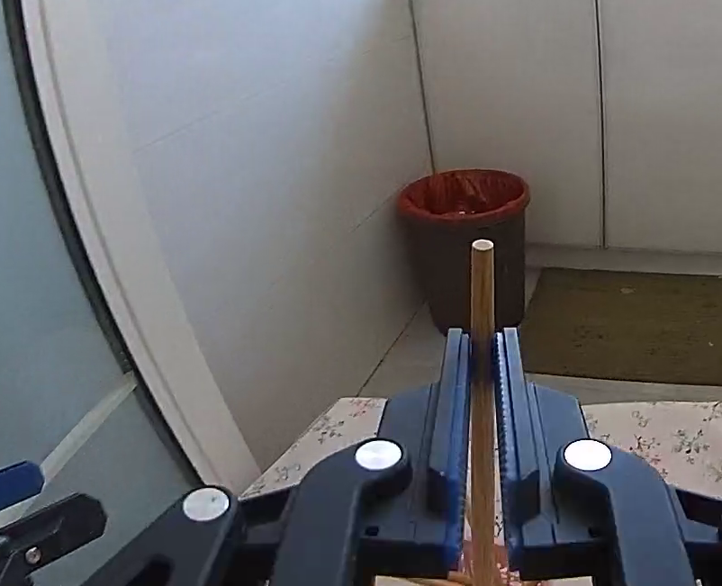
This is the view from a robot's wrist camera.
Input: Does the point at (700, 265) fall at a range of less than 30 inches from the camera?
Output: Nope.
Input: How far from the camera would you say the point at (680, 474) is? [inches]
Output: About 18.5 inches.
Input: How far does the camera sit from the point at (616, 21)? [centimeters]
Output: About 89.8 centimeters.
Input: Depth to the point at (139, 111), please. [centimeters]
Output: About 58.7 centimeters.
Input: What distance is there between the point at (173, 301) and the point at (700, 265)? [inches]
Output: About 44.5 inches.
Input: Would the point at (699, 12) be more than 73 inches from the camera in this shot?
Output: Nope.
